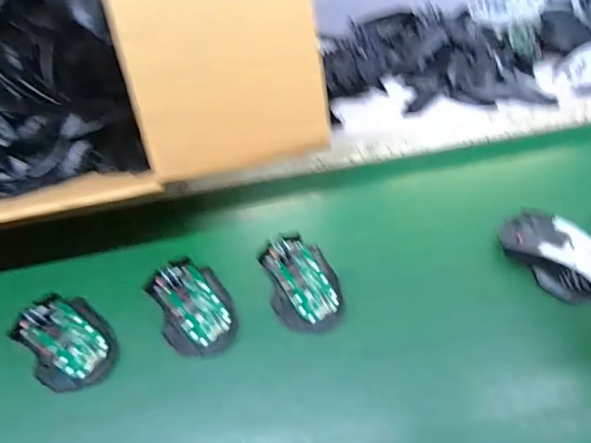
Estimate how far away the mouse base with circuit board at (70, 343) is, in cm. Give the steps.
Edge pixels: (39, 299), (94, 385)
Actual span ≈ 10.3 cm
Span in pixels = √((94 - 39)² + (385 - 299)²) = 102 px
Focal length ≈ 420 px
Distance = focal length × actual span / span in pixels = 420 × 10.3 / 102 = 42.4 cm
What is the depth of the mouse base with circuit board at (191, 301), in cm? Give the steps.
Edge pixels: (174, 261), (213, 355)
Actual span ≈ 10.7 cm
Span in pixels = √((213 - 174)² + (355 - 261)²) = 102 px
Distance = focal length × actual span / span in pixels = 420 × 10.7 / 102 = 44.1 cm
